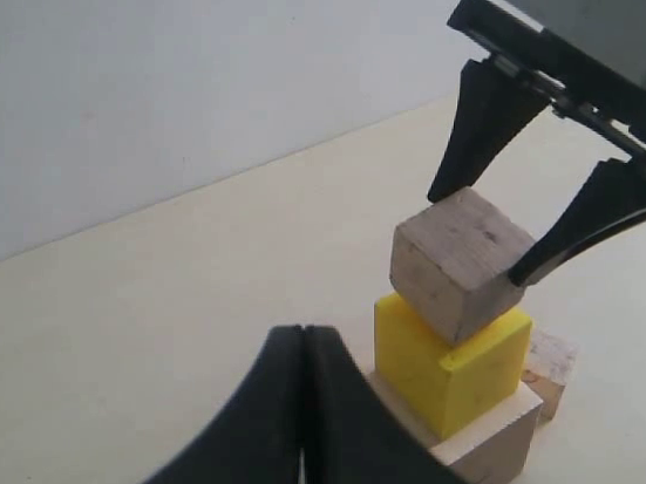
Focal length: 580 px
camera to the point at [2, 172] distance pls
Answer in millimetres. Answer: It's about 562 mm away.
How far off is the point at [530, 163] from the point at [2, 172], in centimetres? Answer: My estimate is 57 cm.
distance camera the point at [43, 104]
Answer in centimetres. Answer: 55 cm from the camera.
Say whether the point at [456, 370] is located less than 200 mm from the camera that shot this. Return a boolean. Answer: False
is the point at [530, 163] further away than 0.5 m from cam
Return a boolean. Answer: True
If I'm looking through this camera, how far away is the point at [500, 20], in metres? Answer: It's 0.25 m away.
